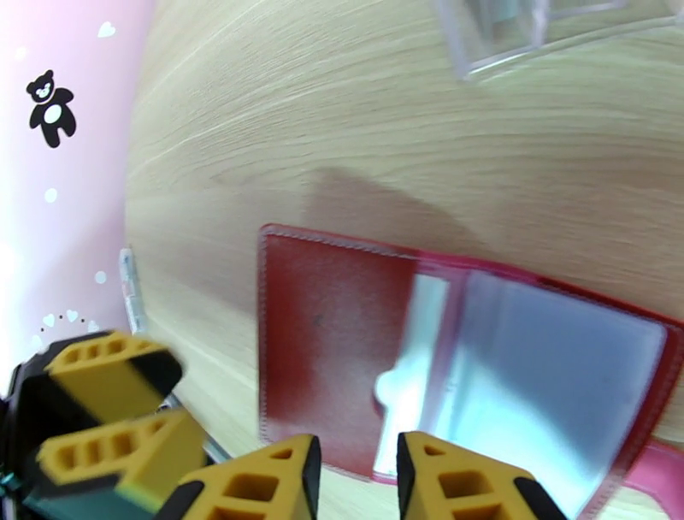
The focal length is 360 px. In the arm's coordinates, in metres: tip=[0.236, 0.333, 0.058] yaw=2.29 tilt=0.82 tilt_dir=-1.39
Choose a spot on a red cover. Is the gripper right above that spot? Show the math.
Red cover: at (333, 293)
Where the gripper would land: (436, 399)
Error right in the picture ≈ -0.033 m
Error up in the picture ≈ 0.037 m
Picture right, in the arm's axes = (cos(yaw), sin(yaw)) = (cos(2.29), sin(2.29)) = (-0.659, 0.752)
Picture up, in the arm's axes = (-sin(yaw), cos(yaw)) = (-0.752, -0.659)
Move = error right × picture right + error up × picture up = -0.033 × (-0.659, 0.752) + 0.037 × (-0.752, -0.659) = (-0.006, -0.049) m
Goal = tip + move = (0.236, 0.333) + (-0.006, -0.049) = (0.230, 0.284) m
Distance to move = √((-0.006)² + (-0.049)²) = 0.049 m
Lined up (within 0.02 m)? 0.049 ≥ 0.02, so no
